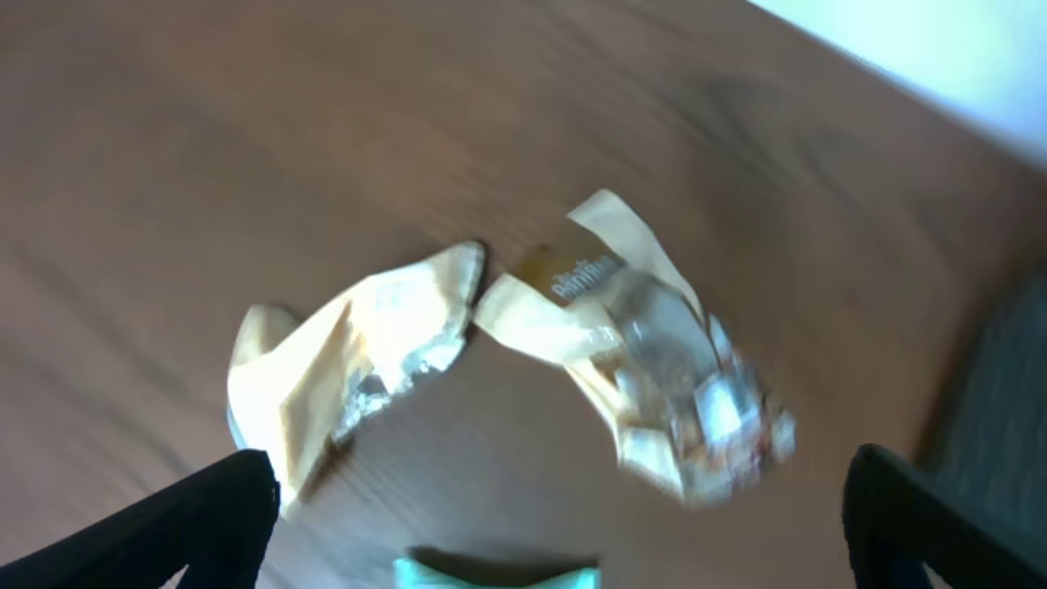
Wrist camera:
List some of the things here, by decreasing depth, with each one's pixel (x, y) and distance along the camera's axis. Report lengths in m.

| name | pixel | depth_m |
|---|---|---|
| crumpled plastic wrapper | [601, 301] | 0.362 |
| dark grey fabric object | [990, 449] | 0.361 |
| crumpled plastic wrapper | [296, 391] | 0.328 |

